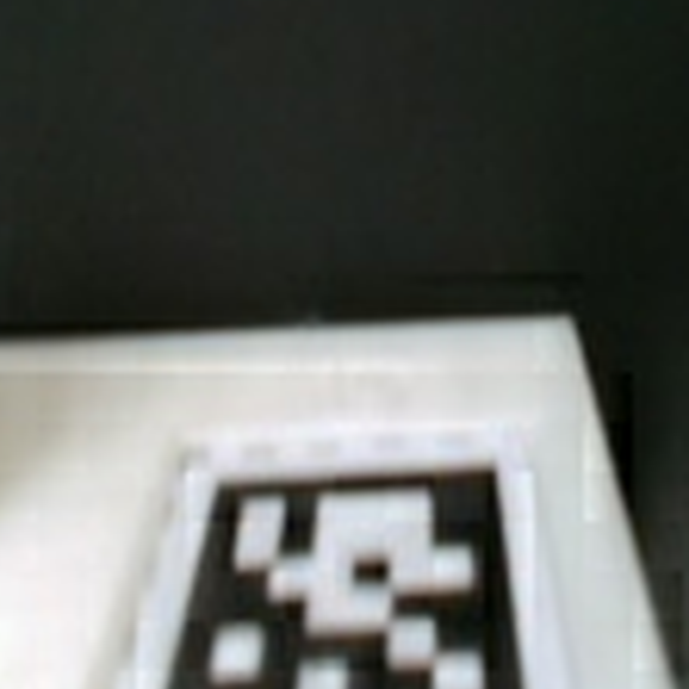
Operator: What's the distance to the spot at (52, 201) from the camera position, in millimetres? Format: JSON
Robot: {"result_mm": 103}
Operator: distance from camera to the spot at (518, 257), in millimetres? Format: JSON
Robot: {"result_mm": 101}
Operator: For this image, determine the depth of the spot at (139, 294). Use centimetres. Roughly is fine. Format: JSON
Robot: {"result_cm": 10}
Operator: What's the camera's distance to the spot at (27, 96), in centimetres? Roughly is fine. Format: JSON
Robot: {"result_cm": 10}
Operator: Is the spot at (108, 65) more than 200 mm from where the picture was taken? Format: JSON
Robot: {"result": false}
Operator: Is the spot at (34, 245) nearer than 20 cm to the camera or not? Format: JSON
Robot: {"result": true}
